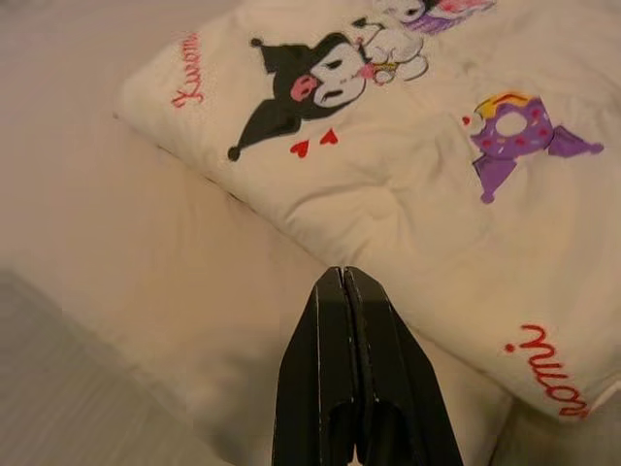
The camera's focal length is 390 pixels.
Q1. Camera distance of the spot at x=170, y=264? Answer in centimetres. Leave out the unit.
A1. 49.6

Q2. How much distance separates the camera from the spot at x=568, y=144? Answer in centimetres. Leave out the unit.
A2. 34.9

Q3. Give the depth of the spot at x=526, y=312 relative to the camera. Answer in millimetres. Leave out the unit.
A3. 301

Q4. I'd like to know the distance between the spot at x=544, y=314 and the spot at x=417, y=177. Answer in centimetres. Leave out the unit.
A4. 15.6

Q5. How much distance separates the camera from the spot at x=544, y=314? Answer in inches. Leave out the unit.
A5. 11.6

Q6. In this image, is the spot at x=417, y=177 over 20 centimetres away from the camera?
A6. Yes

